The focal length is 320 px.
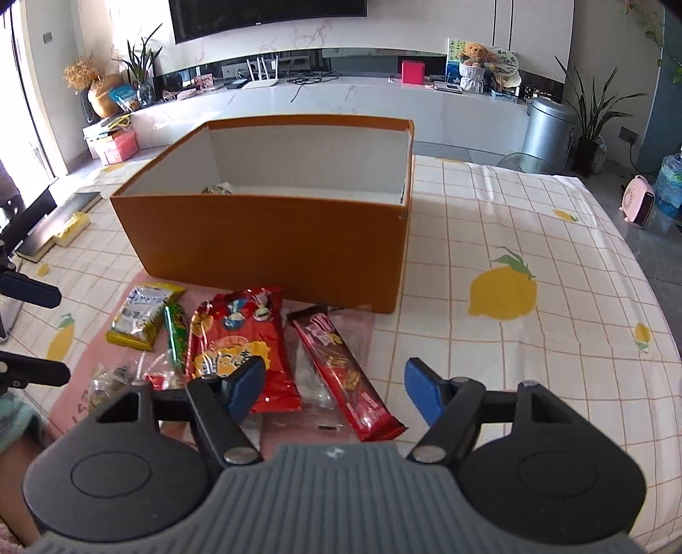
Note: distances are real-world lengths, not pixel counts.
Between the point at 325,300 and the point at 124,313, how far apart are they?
218mm

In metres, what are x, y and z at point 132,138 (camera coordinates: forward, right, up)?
(1.732, -1.464, 0.992)

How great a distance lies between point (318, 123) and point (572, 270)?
0.38 m

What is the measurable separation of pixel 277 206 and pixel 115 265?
0.30 m

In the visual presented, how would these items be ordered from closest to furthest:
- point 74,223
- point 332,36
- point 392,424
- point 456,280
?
point 392,424, point 456,280, point 74,223, point 332,36

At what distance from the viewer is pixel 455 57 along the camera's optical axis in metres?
1.39

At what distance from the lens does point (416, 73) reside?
1.45 metres

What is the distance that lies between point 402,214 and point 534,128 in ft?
5.13

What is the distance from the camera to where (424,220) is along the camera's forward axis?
0.40 m

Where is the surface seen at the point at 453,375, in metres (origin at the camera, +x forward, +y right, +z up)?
(0.244, 0.094, -0.082)

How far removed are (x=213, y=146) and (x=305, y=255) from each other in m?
0.29

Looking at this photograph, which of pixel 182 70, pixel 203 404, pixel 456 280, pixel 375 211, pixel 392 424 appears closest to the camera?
pixel 203 404

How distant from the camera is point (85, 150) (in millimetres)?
1937

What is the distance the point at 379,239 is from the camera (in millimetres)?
231

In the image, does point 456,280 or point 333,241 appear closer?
point 333,241

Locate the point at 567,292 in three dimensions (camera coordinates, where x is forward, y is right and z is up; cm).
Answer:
(30.2, 26.5, -1.6)

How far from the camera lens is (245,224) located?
245 mm

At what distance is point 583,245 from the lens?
36.2 cm

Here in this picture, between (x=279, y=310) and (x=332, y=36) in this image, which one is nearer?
(x=279, y=310)

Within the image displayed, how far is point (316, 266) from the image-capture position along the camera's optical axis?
263mm

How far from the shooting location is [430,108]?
4.821ft

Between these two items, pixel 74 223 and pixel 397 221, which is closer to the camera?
pixel 397 221

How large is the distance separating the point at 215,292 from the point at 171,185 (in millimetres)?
159
